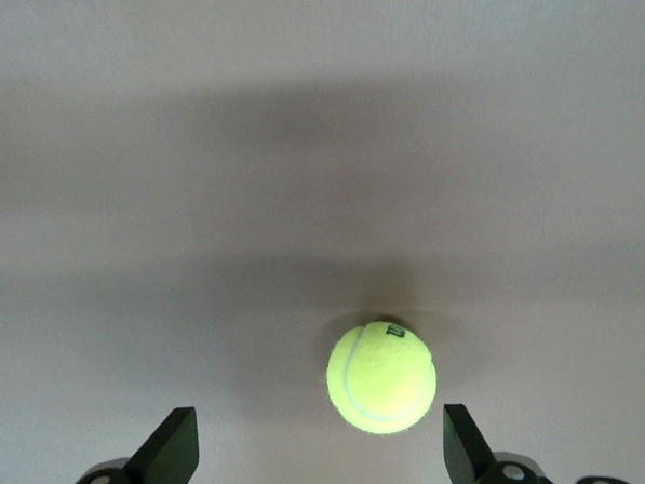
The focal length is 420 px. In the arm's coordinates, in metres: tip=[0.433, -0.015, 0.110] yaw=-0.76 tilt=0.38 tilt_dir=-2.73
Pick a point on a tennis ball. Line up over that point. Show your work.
Tennis ball: pixel (380, 372)
Where the gripper would land: (356, 274)
Error right in the picture ≈ 0.020 m
Error up in the picture ≈ -0.037 m
Picture right, in the arm's axes = (cos(yaw), sin(yaw)) = (cos(-0.76), sin(-0.76)) = (0.725, -0.689)
Picture up, in the arm's axes = (-sin(yaw), cos(yaw)) = (0.689, 0.725)
Move = error right * picture right + error up * picture up = 0.020 * (0.725, -0.689) + (-0.037) * (0.689, 0.725) = (-0.011, -0.041) m
Target = tip + move = (0.433, -0.015) + (-0.011, -0.041) = (0.422, -0.056) m
Length of the move = sqrt((-0.011)^2 + (-0.041)^2) = 0.042 m
Already lined up (within 0.02 m)? 0.042 >= 0.02, so no
